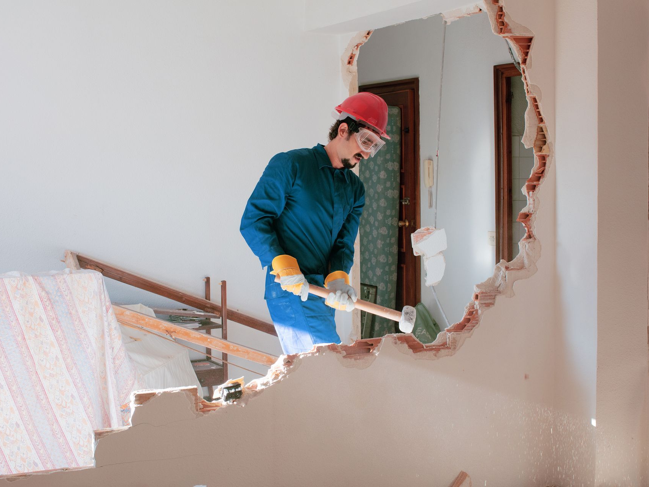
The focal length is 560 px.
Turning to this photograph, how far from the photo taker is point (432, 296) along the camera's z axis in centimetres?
502

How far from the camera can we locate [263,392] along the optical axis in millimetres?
1616

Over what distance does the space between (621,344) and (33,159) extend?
2947mm

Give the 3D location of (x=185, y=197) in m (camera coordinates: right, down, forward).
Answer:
(-0.87, -0.29, 3.53)

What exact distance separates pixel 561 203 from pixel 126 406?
1.84 m

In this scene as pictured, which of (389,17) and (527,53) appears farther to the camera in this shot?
(389,17)

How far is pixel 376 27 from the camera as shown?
329 cm

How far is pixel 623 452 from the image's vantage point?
216 centimetres

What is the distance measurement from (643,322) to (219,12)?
2863 mm

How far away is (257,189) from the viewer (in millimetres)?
2282

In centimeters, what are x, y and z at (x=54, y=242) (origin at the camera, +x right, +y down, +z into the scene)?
(-150, 0, 311)

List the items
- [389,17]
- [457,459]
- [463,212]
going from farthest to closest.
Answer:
[463,212] > [389,17] > [457,459]

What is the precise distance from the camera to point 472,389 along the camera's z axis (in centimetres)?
204

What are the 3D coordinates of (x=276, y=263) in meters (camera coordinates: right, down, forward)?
(-0.19, 0.08, 2.19)

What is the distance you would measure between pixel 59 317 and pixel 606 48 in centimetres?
222

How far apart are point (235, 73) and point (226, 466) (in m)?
2.67

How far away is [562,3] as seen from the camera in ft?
6.81

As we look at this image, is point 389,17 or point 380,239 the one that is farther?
point 380,239

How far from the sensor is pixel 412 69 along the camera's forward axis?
4.93 metres

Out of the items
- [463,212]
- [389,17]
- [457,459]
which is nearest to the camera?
[457,459]

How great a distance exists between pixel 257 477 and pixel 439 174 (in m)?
3.71

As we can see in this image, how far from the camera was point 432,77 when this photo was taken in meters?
4.82

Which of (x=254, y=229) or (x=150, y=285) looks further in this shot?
(x=150, y=285)
